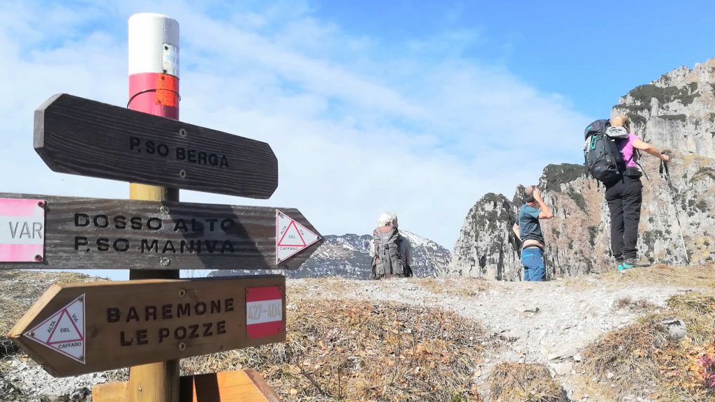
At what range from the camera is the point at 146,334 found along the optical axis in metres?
2.50

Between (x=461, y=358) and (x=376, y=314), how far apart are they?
4.31ft

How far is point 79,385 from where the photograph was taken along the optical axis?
16.6 ft

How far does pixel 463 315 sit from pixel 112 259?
5.67 metres

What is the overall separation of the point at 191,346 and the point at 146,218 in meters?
0.65

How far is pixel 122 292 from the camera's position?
96.0 inches

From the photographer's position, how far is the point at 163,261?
8.57ft

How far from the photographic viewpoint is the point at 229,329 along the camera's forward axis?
9.14ft

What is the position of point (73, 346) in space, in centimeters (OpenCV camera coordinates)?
(-119, 61, 230)

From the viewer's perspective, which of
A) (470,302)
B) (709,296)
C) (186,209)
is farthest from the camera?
(470,302)

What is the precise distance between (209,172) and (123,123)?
19.5 inches

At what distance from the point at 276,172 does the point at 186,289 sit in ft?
2.90

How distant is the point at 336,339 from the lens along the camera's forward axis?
611 centimetres

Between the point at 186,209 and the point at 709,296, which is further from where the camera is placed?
the point at 709,296

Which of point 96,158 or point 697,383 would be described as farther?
point 697,383

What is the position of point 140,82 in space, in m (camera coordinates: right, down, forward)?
(-1.13, -0.62, 2.86)

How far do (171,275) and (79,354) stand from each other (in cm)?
56

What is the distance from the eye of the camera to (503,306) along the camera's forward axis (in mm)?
7965

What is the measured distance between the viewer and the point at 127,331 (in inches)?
96.2

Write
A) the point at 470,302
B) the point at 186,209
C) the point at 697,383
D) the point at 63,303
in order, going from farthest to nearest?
the point at 470,302, the point at 697,383, the point at 186,209, the point at 63,303

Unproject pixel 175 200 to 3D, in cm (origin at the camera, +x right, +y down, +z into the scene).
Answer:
(-92, 0, 278)

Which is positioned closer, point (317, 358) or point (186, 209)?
point (186, 209)

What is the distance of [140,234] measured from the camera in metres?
2.57
